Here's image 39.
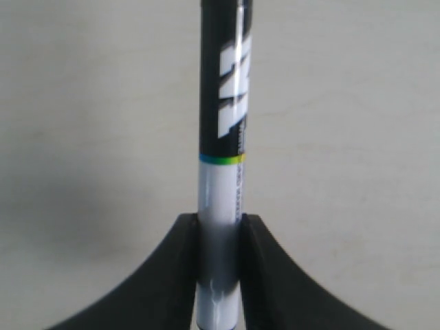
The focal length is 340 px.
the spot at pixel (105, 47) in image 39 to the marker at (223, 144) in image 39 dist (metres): 0.08
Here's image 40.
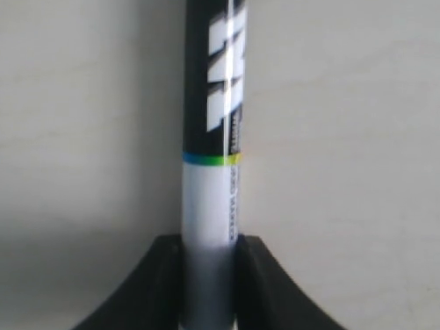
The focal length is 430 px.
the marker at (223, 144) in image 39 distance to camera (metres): 0.09
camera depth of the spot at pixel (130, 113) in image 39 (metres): 0.15
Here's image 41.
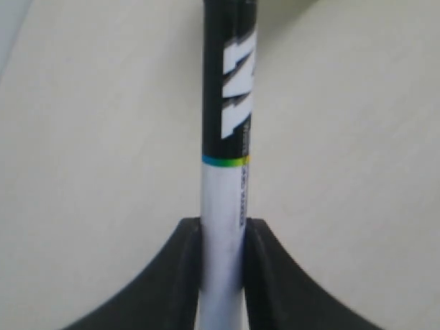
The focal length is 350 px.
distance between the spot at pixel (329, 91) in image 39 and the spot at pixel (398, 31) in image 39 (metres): 0.04
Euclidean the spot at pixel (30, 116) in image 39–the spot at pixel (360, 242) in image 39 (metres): 0.16
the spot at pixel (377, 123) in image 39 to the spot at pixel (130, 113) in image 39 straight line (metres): 0.11
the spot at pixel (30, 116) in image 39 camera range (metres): 0.15
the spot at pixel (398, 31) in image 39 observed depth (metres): 0.14
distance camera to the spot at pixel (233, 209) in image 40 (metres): 0.10
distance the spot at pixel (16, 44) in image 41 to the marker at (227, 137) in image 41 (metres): 0.33
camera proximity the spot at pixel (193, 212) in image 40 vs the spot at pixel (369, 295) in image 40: spot at pixel (193, 212) in image 40
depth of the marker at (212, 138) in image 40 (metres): 0.10
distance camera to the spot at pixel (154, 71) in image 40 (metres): 0.11
